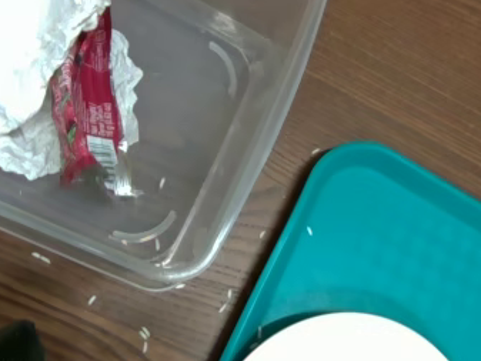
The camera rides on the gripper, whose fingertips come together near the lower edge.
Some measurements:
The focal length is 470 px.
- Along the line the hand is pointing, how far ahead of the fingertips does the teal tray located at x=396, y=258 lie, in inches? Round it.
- About 8 in.
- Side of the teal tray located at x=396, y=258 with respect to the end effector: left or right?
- Looks like right.
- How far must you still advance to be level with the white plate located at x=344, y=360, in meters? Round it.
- The white plate located at x=344, y=360 is 0.14 m ahead.
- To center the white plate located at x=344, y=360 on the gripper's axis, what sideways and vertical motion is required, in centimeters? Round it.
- Go 5 cm to the right and 15 cm down.
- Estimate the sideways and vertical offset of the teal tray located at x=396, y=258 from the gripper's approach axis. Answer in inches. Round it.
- To line the gripper up with the teal tray located at x=396, y=258 in its own frame, it should move 4 in to the right and 5 in down.
